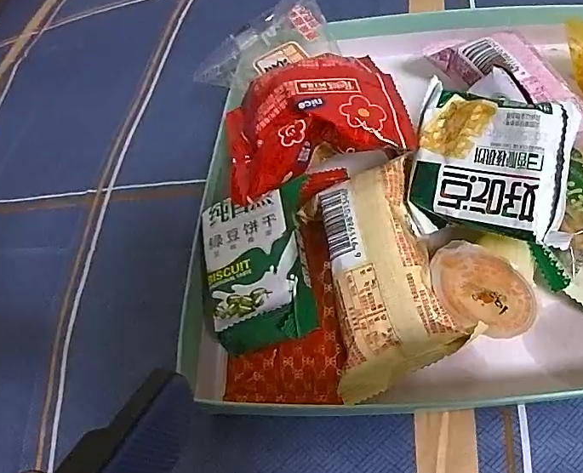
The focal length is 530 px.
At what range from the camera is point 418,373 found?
21.5 centimetres

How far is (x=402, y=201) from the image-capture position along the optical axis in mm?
213

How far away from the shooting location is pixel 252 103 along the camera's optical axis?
0.782ft

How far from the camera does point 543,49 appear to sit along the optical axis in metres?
0.291

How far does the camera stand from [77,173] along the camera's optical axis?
1.155 ft

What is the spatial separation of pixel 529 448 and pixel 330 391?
0.287 feet

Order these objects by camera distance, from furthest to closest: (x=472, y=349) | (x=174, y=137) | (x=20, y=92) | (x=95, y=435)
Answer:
1. (x=20, y=92)
2. (x=174, y=137)
3. (x=472, y=349)
4. (x=95, y=435)

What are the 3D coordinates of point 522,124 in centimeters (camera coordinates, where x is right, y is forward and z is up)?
(8.6, 17.9, 4.2)

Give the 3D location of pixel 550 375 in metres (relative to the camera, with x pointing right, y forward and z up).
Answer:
(0.107, 0.196, -0.061)

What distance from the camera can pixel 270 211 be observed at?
23.4 cm

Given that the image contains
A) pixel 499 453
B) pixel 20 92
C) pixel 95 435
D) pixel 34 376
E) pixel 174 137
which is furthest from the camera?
pixel 20 92

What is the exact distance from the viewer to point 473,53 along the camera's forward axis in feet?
0.833

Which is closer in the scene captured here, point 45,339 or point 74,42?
point 45,339

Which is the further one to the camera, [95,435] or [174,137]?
[174,137]

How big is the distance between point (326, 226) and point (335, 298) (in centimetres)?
3.0

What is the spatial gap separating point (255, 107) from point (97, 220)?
0.489 feet

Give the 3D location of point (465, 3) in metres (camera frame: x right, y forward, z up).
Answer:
(0.118, 0.331, 0.167)

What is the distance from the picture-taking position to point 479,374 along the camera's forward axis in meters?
0.207

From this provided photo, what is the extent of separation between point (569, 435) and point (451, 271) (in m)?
0.086

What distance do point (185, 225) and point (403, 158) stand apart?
137mm

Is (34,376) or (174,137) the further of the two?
(174,137)

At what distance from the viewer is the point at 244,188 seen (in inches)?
8.89

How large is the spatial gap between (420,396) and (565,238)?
0.089 metres
